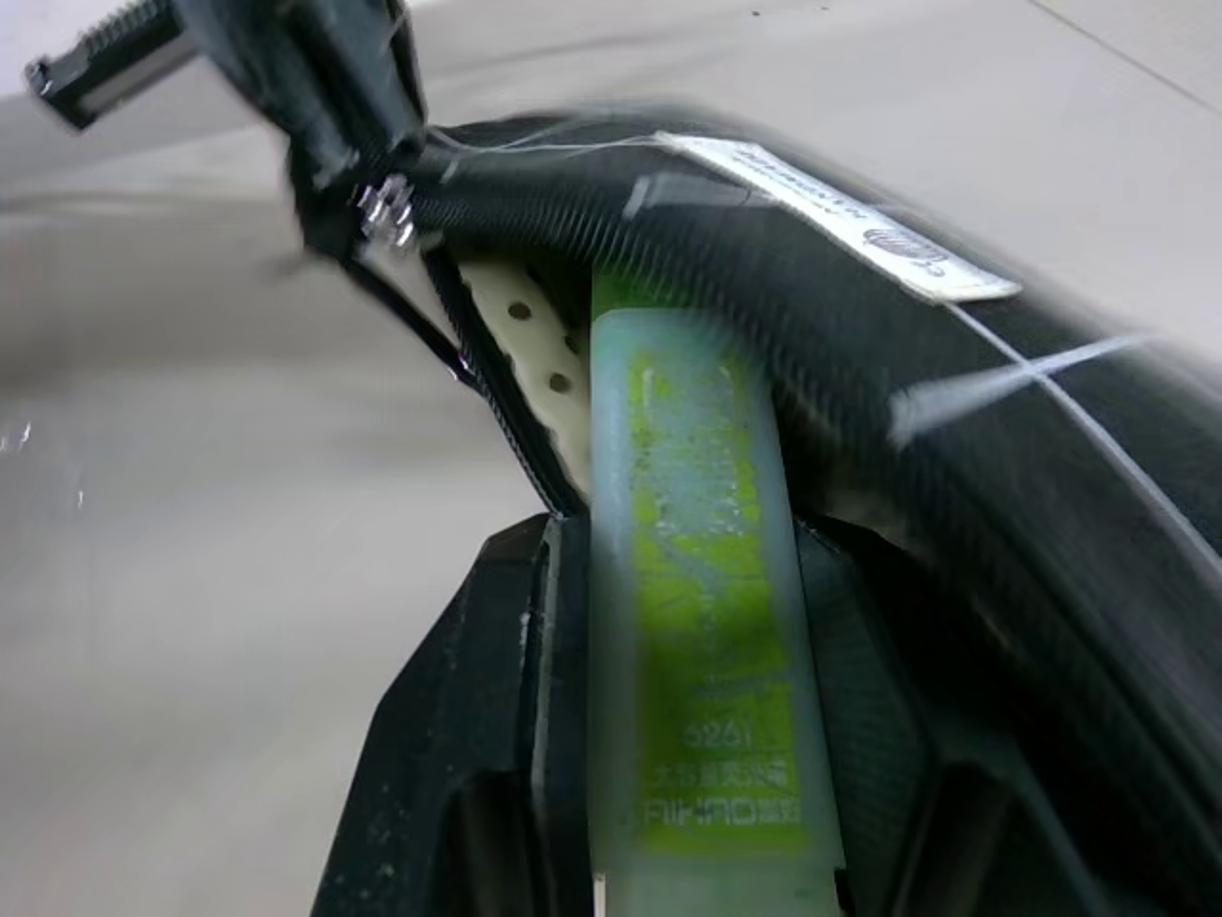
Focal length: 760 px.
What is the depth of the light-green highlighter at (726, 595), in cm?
8.0
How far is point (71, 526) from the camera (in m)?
0.19
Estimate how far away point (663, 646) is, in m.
0.08
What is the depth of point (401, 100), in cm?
11.0
